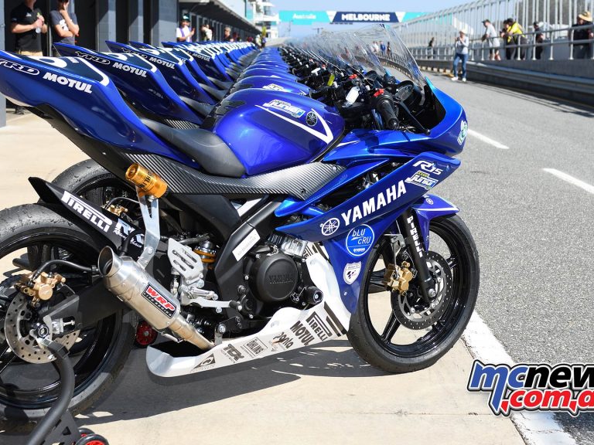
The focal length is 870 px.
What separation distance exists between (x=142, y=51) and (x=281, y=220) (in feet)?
16.9

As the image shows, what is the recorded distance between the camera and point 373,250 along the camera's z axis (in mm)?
3857

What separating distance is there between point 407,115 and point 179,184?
1.18 m

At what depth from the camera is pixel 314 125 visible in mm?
3639

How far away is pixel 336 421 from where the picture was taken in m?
3.55

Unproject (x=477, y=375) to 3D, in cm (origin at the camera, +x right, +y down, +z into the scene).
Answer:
(83, 71, 400)

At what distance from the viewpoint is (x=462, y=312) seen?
4.21 meters

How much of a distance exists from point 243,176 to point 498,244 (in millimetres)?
3658

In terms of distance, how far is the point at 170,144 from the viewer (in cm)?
327

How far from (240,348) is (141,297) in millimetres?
559

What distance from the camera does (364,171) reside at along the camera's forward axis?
3.68 m

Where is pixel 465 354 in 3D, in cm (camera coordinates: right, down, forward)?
(84, 66, 432)

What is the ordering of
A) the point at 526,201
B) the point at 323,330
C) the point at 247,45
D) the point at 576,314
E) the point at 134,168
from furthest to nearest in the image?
the point at 247,45 → the point at 526,201 → the point at 576,314 → the point at 323,330 → the point at 134,168

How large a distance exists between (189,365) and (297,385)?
2.45ft

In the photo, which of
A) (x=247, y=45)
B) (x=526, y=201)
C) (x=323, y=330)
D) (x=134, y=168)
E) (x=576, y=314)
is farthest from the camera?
(x=247, y=45)

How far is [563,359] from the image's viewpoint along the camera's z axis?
4.22 metres

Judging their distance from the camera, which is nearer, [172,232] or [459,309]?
[172,232]

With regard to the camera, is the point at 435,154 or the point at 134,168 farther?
the point at 435,154

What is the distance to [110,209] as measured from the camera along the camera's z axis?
12.7 feet

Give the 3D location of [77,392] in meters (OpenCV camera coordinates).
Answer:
(-0.83, 0.65, 3.28)

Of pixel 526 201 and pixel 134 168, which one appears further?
pixel 526 201

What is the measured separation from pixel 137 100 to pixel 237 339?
3.36m

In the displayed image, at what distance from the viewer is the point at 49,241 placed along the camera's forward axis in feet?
10.1
